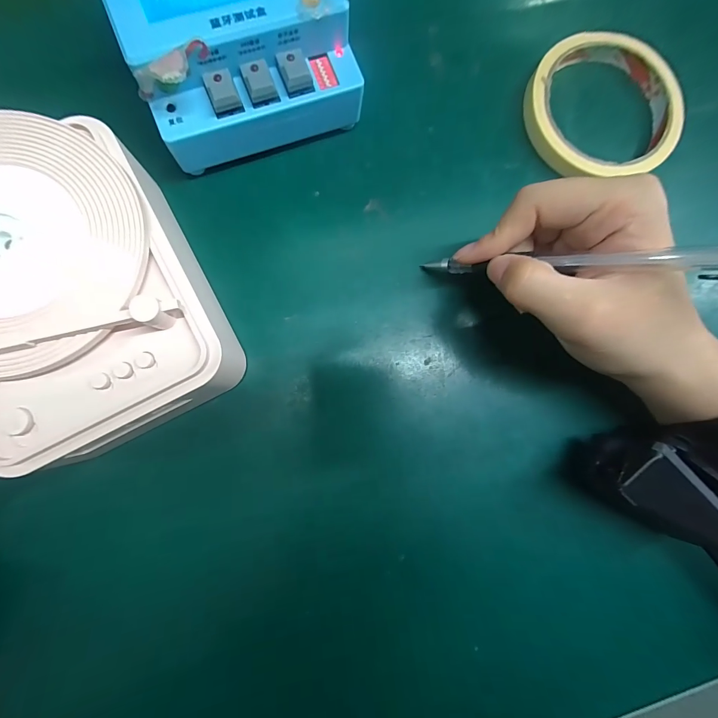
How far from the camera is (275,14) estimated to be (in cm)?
14.9

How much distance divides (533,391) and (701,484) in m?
0.090

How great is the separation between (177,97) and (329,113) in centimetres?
7.2

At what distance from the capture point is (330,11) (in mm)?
152

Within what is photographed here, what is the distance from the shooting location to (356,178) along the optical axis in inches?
7.79

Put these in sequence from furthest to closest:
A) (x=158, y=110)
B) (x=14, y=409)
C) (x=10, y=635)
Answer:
(x=10, y=635) → (x=158, y=110) → (x=14, y=409)

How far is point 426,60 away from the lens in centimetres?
20.5

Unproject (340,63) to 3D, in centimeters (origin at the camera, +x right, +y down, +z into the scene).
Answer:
(-0.9, -14.7, 17.0)

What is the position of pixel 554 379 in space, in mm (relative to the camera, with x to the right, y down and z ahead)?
(122, 12, 214)

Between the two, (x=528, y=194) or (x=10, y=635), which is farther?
(x=10, y=635)

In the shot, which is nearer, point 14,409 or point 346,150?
point 14,409

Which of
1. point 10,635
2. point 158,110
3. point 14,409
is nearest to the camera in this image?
point 14,409

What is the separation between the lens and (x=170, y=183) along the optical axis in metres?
0.182

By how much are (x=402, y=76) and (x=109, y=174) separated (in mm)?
169

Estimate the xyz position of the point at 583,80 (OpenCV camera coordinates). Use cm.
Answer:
(14.2, -17.6, 21.7)

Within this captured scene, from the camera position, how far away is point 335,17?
0.511 ft

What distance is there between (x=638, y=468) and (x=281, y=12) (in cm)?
25.2

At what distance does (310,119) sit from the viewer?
179 mm

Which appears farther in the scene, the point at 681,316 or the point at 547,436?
the point at 547,436

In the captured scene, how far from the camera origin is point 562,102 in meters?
0.215

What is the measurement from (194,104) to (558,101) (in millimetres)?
215

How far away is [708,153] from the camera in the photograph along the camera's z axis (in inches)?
9.03

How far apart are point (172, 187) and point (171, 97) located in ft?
0.133
